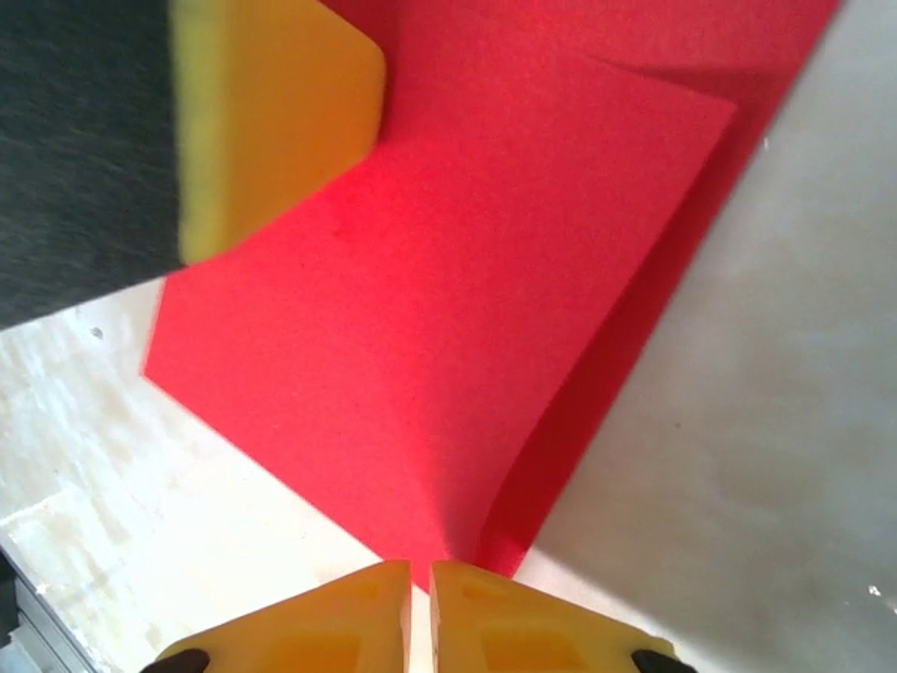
1. how far left or right do the fingers have to go to be in line with the sheet seen at (x=434, y=299)
Tell me briefly.
It comes to 2 millimeters right.
2. Which direction, up or down in its own view, must the hand go to point right at the sheet seen at (x=434, y=299)? Tell me briefly.
Up in the wrist-cam view.
3. Guess how far the sheet seen at (x=434, y=299) is from the lens. Tell me briefly.
Somewhere near 95 millimeters.
